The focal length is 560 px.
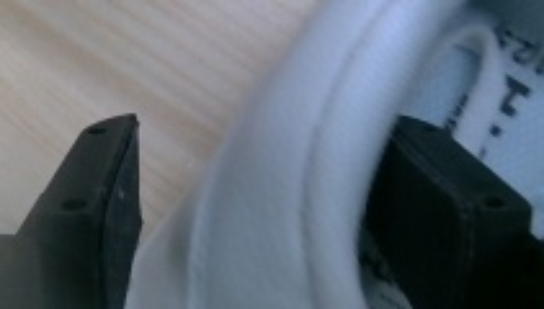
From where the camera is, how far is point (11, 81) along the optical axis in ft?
0.54

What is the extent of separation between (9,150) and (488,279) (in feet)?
0.47

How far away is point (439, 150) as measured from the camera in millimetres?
91

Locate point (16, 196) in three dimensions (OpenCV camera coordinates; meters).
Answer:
(-0.080, 0.014, 0.170)

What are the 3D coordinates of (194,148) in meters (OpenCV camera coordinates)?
(-0.024, -0.002, 0.169)

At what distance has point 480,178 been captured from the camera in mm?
83

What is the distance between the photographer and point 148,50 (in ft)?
0.54

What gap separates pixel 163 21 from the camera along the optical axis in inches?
6.48

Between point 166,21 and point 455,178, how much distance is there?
0.357 feet

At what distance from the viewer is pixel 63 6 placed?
0.16 meters

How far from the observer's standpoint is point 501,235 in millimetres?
76

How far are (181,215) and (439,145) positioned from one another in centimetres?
9.3

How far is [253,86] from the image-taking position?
6.59 inches

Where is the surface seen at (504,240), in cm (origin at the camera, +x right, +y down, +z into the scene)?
(2.9, 1.1, 7.6)

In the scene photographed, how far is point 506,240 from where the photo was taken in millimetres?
76
